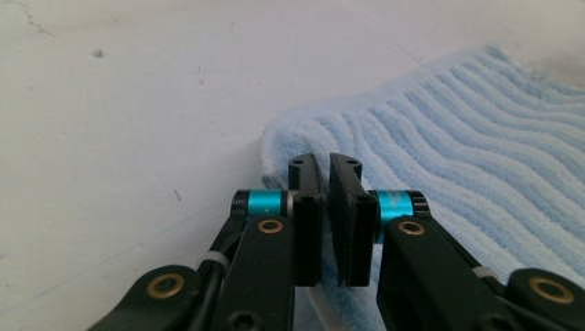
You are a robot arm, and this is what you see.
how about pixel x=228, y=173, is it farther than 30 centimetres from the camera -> No.
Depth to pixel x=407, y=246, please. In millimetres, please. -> 65 millimetres.
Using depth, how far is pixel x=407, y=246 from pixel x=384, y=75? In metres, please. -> 0.164 metres.
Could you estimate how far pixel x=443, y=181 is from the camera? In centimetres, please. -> 15.2 centimetres.
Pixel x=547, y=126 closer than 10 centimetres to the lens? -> No.
